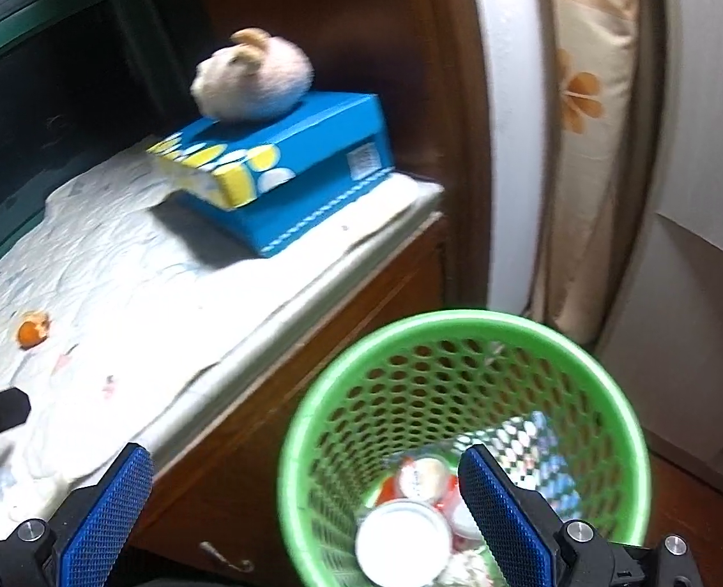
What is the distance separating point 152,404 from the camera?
9.15 inches

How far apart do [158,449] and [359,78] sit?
1.167 ft

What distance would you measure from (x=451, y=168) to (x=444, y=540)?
14.31 inches

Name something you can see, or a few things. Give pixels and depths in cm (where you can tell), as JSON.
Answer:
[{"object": "green mesh waste basket", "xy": [462, 334]}, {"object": "white lid", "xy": [403, 543], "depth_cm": 32.7}, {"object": "blue tissue box", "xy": [290, 180], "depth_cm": 29.6}]

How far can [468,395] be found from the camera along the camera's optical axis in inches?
14.73

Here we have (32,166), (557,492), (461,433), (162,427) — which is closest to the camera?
(162,427)

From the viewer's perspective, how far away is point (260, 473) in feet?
1.055

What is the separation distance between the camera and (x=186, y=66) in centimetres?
74.3

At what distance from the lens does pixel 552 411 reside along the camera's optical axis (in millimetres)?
328

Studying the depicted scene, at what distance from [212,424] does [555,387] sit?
0.947 ft

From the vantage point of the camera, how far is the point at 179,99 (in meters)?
0.800

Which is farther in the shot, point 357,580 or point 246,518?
point 246,518

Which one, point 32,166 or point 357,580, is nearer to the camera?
point 357,580

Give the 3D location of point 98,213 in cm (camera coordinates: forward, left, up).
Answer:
(52.6, 41.6, 14.3)

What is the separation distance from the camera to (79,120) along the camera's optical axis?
0.652 m

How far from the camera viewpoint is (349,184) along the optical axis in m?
0.340

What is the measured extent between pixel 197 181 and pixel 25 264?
18.51 inches

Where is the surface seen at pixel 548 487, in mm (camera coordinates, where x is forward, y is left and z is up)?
(332, -198, -187)
